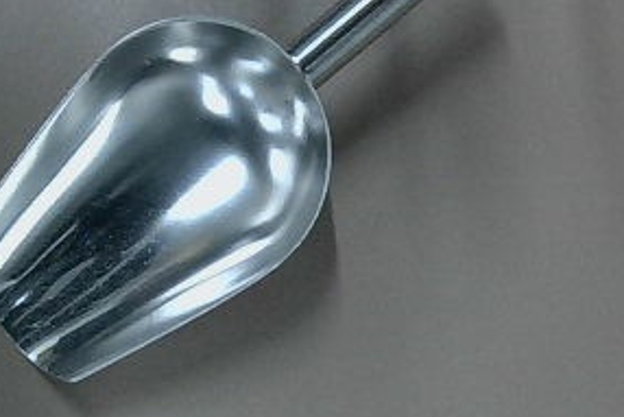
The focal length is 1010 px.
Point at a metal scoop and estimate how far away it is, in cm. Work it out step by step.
Pixel: (173, 180)
Opposite edges: (168, 21), (327, 180)
Span in the image = √((327 − 168)² + (180 − 21)²) = 225 px
Physical span ≈ 7.8 cm
Depth = focal length × physical span ÷ span in the image = 1010 × 7.8 ÷ 225 = 35.0 cm
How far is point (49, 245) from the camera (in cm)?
36.1
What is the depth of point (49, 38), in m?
0.39
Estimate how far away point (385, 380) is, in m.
0.38
